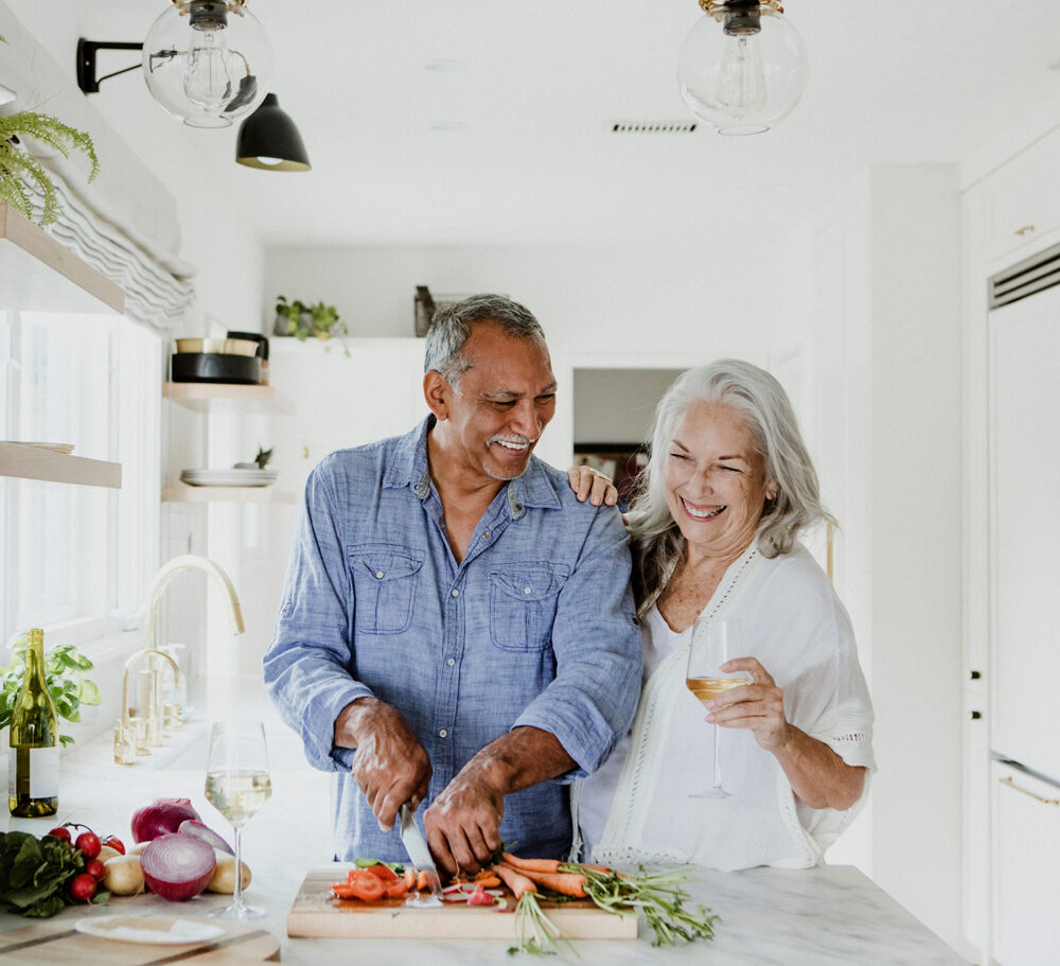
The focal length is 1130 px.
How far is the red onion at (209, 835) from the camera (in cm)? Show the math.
Edge pixels: (179, 825), (233, 849)
Real span ~ 7.7 cm
Apparent span = sqrt((233 - 179)**2 + (849 - 825)**2) = 59 px
Distance from the camera = focal length * real span / apparent span = 1130 * 7.7 / 59 = 147.5 cm
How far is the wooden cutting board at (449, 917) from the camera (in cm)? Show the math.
Edge pixels: (289, 910), (636, 915)
Real span ~ 38.9 cm
Apparent span = sqrt((636 - 289)**2 + (915 - 910)**2) = 347 px
Distance from the camera = focal length * real span / apparent span = 1130 * 38.9 / 347 = 126.7 cm
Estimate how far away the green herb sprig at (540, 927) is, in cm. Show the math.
Edge pixels: (536, 893), (537, 955)
Real span ~ 6.7 cm
Apparent span = sqrt((537 - 536)**2 + (955 - 893)**2) = 62 px
Distance from the camera = focal length * real span / apparent span = 1130 * 6.7 / 62 = 122.1 cm
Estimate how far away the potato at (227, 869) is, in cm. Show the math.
Edge pixels: (228, 853), (219, 894)
Real span ~ 5.2 cm
Apparent span = sqrt((228 - 219)**2 + (894 - 853)**2) = 42 px
Distance from the camera = focal length * real span / apparent span = 1130 * 5.2 / 42 = 139.9 cm
